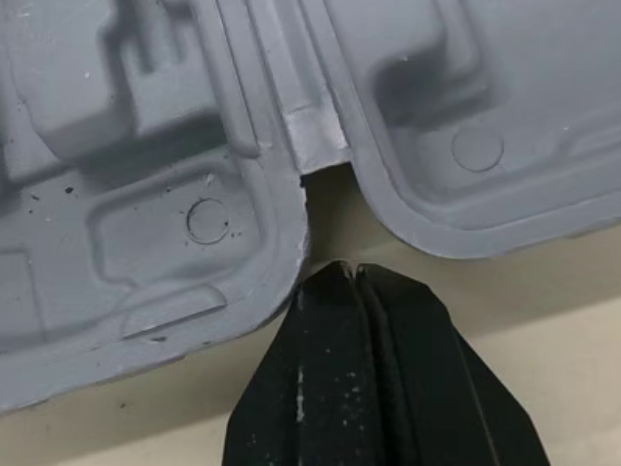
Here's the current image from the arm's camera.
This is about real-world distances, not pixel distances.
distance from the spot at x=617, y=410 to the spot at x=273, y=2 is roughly 83 millimetres
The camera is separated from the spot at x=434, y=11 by 92 millimetres.
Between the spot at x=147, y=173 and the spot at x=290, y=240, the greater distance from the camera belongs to the spot at x=147, y=173.
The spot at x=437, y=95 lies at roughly 99 millimetres from the camera.
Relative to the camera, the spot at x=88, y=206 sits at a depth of 110 millimetres.
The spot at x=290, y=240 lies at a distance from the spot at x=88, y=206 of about 46 millimetres.
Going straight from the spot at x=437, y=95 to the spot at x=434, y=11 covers 14 millimetres.
